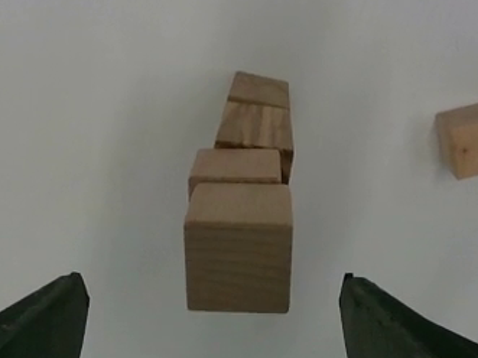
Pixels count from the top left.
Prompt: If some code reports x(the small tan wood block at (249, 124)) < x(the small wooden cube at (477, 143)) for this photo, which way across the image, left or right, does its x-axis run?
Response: right

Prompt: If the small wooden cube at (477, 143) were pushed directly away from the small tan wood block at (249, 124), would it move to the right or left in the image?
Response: right

